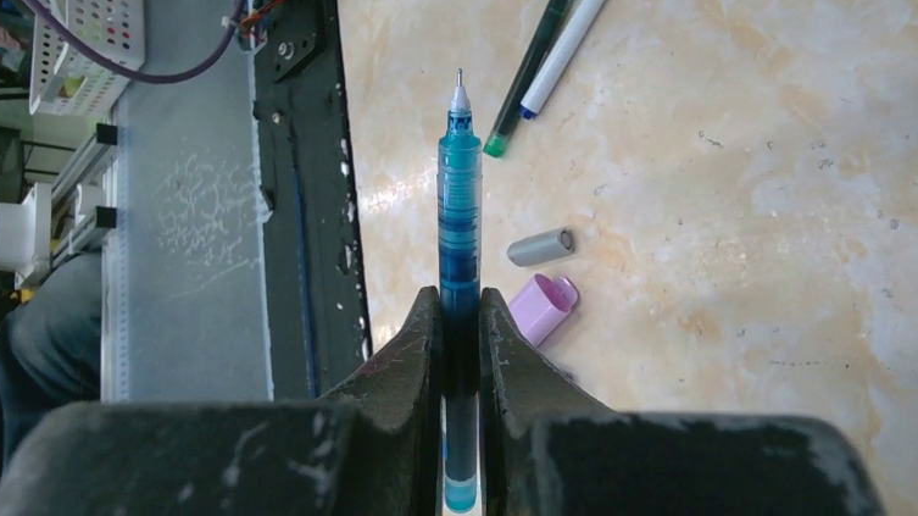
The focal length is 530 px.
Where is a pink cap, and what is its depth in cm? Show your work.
Position in the image: (543, 303)
Opposite edges: (523, 286), (559, 321)
Size in the image = √((559 − 523)² + (321 − 286)²) = 50 px
Real size ≈ 2.3 cm
Distance = focal length × real size ÷ size in the image = 530 × 2.3 ÷ 50 = 24.4 cm
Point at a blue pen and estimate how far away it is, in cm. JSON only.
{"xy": [460, 144], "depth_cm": 10.7}
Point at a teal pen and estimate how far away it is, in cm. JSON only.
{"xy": [543, 39], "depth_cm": 25.7}
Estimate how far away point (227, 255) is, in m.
0.47
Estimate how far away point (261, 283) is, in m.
0.43
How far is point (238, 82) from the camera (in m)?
0.49
